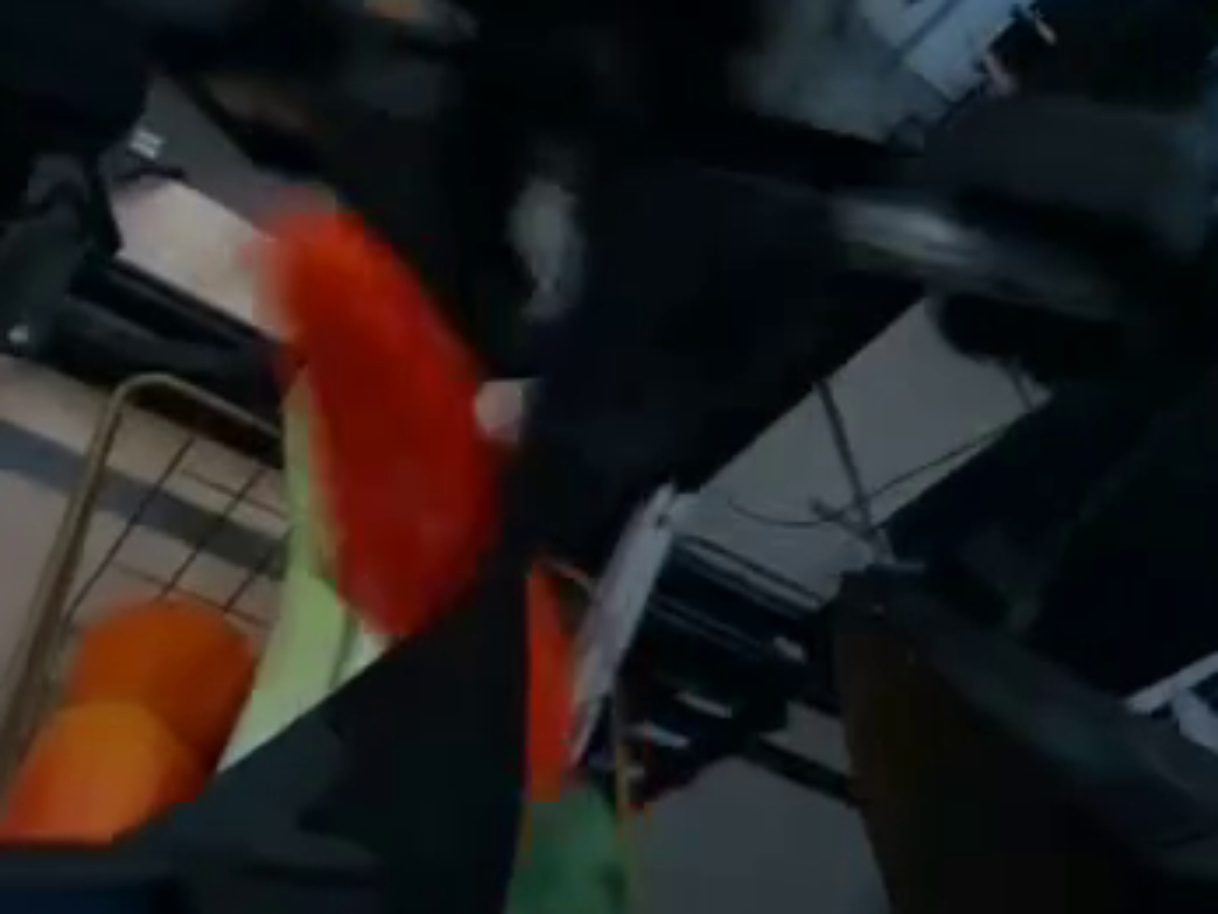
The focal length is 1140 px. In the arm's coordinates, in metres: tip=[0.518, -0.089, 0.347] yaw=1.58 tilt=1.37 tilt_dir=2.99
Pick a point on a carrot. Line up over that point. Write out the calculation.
Carrot: at (386, 442)
Going straight down, the gripper lands: below the image
Error right in the image ≈ -0.017 m
Error up in the image ≈ 0.066 m
Image right, in the arm's axes = (cos(yaw), sin(yaw)) = (cos(1.58), sin(1.58)) = (-0.009, 1.000)
Image up, in the arm's axes = (-sin(yaw), cos(yaw)) = (-1.000, -0.009)
Move = error right × image right + error up × image up = -0.017 × (-0.009, 1.000) + 0.066 × (-1.000, -0.009) = (-0.066, -0.018) m
Target = tip + move = (0.518, -0.089) + (-0.066, -0.018) = (0.452, -0.107) m
Distance to move = √((-0.066)² + (-0.018)²) = 0.068 m
Lined up before the move (within 0.02 m)? 0.068 ≥ 0.02, so no
